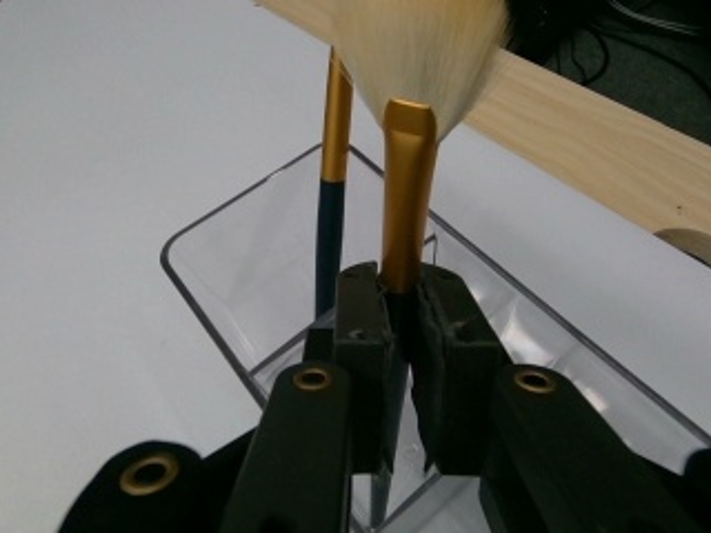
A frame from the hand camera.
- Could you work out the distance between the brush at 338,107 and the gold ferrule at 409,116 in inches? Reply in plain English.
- 1.6in or so.
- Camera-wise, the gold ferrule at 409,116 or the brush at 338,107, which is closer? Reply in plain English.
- Pretty sure it's the gold ferrule.
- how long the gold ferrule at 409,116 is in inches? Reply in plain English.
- I make the gold ferrule at 409,116 about 1.4in.
